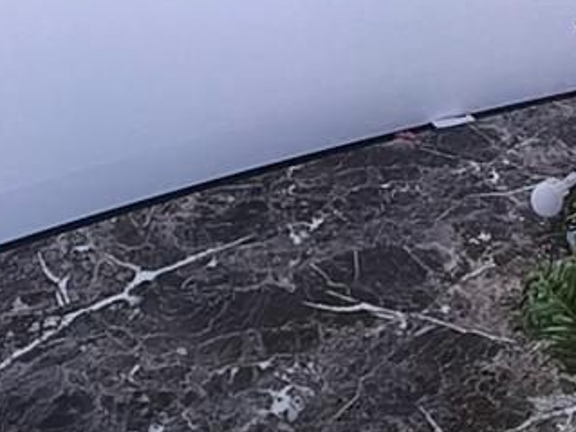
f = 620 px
Along the camera's viewing axis, the point at (109, 261) is 504 mm out.
The point at (459, 131) is more remote from the camera than the point at (275, 69) by 114 mm.
The range from the camera to the point at (260, 190) is 592 mm.
The point at (497, 214) has a depth from the camera of 587 mm.
The point at (275, 69) lies at a distance from the point at (297, 96) of about 45 mm.
